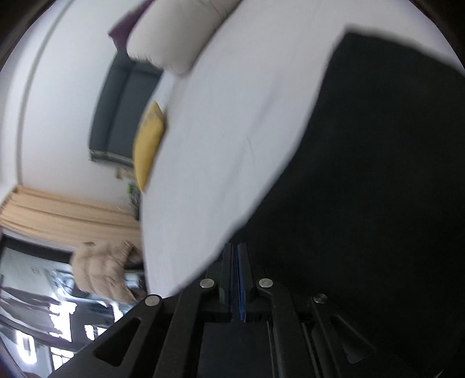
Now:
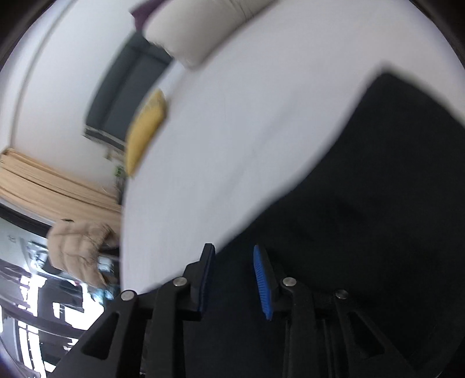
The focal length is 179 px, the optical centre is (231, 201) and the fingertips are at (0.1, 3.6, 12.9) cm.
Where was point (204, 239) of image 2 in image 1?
[215, 238]
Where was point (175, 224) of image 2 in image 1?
[190, 226]
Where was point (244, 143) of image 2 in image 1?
[239, 136]
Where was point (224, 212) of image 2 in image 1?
[230, 206]
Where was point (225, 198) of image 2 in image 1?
[230, 192]
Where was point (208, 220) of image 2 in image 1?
[218, 217]
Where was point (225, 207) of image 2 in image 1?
[230, 201]
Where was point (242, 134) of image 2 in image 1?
[236, 128]
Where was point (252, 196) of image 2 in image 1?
[253, 185]
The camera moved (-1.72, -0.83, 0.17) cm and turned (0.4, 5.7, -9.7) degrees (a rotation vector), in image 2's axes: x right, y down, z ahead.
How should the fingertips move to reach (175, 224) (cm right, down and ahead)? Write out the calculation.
In image 1: (190, 226)
Lens distortion: small
Without the rotation = (190, 226) rotated by (-0.4, -5.7, 9.7) degrees = (167, 219)
Parallax in x = 167 - 175 = -8 px, too small to triangulate
Depth by eye ≈ 33.8 cm
Right of the camera ≈ -11.0 cm
Down from the camera ≈ 4.5 cm
From the fingertips = (right, down, depth) - fingertips = (-11.0, 4.5, 33.8) - (0.1, 3.6, 12.9) = (-11.1, 0.9, 20.9) cm
If I closed now, would that point be between the fingertips? no
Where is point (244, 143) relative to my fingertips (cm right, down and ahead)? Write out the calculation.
In image 1: (239, 136)
Lens distortion: small
Without the rotation = (239, 136) rotated by (-0.4, -5.7, 9.7) degrees = (232, 138)
Parallax in x = 232 - 244 = -12 px
Pixels from centre = 232 - 231 = 1 px
Depth = (focal length · move right - pixels from centre · move ahead) / parallax = (179 · (-1.72) - 1 · 0.17) / (-12) = (-307.88 - 0.17) / (-12) = -308.05 / (-12) = 25.7 cm
Right of the camera ≈ 1.9 cm
Down from the camera ≈ -8.7 cm
From the fingertips = (right, down, depth) - fingertips = (1.9, -8.7, 25.7) - (0.1, 3.6, 12.9) = (1.8, -12.3, 12.8) cm
If I closed now, would that point be between the fingertips? no
